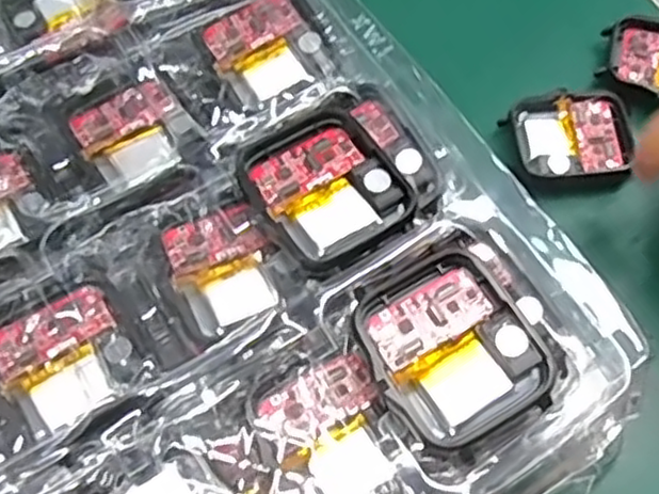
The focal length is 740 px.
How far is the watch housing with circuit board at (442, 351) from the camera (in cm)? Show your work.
Opposite edges: (400, 267), (498, 426)
True size ≈ 4.5 cm
Apparent size = √((498 - 400)² + (426 - 267)²) = 187 px
Distance = focal length × true size / apparent size = 740 × 4.5 / 187 = 17.8 cm
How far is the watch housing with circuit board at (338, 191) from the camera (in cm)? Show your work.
Opposite edges: (283, 125), (369, 249)
True size ≈ 4.2 cm
Apparent size = √((369 - 283)² + (249 - 125)²) = 151 px
Distance = focal length × true size / apparent size = 740 × 4.2 / 151 = 20.6 cm
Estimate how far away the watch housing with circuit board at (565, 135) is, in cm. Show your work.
Opposite edges: (498, 126), (629, 126)
True size ≈ 4.8 cm
Apparent size = 629 - 498 = 131 px
Distance = focal length × true size / apparent size = 740 × 4.8 / 131 = 27.1 cm
